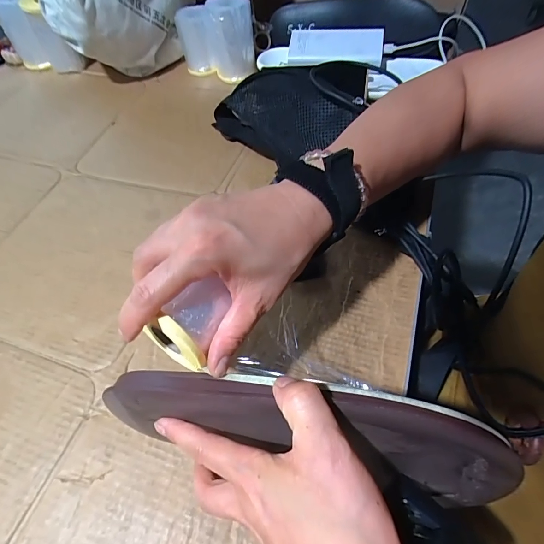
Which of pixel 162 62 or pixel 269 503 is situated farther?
pixel 162 62

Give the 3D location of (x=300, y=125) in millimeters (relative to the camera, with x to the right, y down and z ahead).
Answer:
(33, -169, 396)

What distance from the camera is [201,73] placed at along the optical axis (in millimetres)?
621

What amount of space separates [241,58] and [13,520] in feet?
2.116

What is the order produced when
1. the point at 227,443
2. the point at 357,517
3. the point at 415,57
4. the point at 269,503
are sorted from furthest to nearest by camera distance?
the point at 415,57 → the point at 227,443 → the point at 269,503 → the point at 357,517

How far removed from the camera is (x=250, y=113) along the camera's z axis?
0.449 meters

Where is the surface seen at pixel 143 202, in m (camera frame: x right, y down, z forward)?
(-0.167, -0.090, 0.444)

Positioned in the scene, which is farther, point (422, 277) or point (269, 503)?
point (422, 277)

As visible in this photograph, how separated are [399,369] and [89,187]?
0.459 m

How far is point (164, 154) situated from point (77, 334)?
290 mm

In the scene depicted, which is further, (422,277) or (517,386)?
(422,277)

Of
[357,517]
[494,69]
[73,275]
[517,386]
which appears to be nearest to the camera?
[357,517]

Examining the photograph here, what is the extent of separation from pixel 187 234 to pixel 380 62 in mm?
490

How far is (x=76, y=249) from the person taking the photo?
0.411 metres

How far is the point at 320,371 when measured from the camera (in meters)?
0.310

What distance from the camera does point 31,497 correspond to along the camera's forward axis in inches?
10.50

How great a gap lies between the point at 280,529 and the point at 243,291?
0.417 feet

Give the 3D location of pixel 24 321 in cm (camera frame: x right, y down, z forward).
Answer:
(-26.3, 5.2, 36.4)

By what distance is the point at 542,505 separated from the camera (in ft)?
0.694

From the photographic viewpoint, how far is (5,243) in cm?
43.4

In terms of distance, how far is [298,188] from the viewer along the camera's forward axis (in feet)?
0.770

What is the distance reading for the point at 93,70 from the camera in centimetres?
64.6

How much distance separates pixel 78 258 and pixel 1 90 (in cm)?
47.7
